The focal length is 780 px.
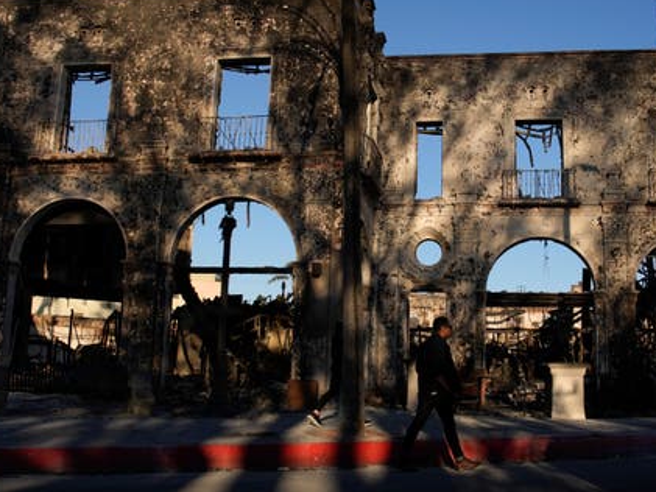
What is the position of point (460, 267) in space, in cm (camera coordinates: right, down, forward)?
(346, 55, 2006)

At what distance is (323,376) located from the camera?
16.2 metres

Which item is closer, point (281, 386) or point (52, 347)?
point (281, 386)

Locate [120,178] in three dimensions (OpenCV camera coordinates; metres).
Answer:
(-4.76, -1.56, 18.18)

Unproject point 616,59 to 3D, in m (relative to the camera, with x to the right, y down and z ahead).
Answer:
(7.67, -4.96, 20.18)

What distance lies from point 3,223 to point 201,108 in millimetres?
5376

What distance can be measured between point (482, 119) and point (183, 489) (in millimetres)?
15497

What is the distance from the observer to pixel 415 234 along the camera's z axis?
2039 centimetres

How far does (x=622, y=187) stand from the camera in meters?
19.6

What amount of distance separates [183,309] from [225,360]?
10131 millimetres

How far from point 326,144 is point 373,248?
408 cm

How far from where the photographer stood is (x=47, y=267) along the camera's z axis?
22620mm

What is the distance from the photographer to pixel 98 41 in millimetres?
19111

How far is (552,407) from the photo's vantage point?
14.3m

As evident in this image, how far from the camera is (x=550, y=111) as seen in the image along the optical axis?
20320 mm

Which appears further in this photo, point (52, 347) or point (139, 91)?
point (52, 347)

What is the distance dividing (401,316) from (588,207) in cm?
560

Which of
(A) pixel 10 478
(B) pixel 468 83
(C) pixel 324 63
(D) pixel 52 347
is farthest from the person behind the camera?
(D) pixel 52 347

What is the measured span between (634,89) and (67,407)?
1569cm

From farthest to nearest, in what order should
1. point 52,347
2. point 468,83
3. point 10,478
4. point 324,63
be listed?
point 52,347, point 468,83, point 324,63, point 10,478

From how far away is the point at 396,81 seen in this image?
21.2 m

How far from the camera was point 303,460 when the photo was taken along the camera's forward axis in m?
9.23
